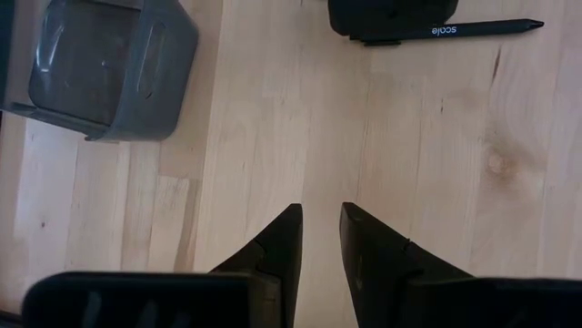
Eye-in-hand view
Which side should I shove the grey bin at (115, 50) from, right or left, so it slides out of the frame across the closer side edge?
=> right
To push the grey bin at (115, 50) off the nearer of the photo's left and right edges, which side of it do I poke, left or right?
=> right
